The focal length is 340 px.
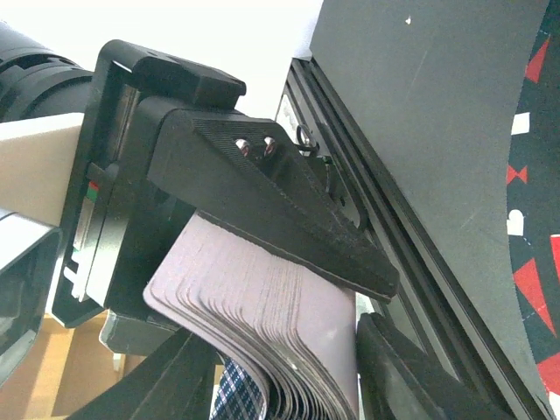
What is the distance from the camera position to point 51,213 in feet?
0.326

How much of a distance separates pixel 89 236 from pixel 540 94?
0.763 feet

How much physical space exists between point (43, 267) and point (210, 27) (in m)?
0.573

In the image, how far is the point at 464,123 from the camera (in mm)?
240

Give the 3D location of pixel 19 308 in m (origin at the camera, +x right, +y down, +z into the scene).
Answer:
(-0.062, 0.024, 0.082)

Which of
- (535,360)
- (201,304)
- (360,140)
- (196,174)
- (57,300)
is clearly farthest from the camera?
(360,140)

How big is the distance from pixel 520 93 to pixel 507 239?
87 mm

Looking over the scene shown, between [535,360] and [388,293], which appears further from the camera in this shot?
[535,360]

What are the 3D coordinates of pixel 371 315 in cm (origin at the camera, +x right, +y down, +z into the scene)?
(2.4, 2.6, 8.5)

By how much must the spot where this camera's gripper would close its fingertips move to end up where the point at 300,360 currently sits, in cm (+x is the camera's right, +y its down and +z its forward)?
(0.2, -0.3, -2.7)

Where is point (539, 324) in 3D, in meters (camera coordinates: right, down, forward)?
(0.140, 0.060, 0.180)

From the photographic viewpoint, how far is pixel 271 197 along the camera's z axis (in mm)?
91

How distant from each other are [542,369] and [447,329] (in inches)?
2.66

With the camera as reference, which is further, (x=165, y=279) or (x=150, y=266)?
(x=150, y=266)

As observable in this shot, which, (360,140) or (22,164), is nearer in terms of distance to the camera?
(22,164)

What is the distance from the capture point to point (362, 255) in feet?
0.334

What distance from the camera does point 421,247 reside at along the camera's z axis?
275mm

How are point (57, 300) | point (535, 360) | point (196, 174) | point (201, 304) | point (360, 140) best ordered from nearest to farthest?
point (201, 304)
point (196, 174)
point (57, 300)
point (535, 360)
point (360, 140)

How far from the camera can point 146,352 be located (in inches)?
4.40

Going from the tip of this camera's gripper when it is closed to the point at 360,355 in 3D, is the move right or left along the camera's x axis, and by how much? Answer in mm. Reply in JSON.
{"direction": "right", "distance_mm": 19}

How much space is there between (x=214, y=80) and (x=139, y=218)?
49 millimetres

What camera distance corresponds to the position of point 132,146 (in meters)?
0.091

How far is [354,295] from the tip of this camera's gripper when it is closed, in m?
0.023

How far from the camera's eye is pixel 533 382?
18.2 centimetres

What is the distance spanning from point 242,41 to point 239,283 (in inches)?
23.31

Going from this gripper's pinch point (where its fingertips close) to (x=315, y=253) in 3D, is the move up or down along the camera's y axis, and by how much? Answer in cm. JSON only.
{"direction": "up", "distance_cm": 2.2}

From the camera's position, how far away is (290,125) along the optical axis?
600 millimetres
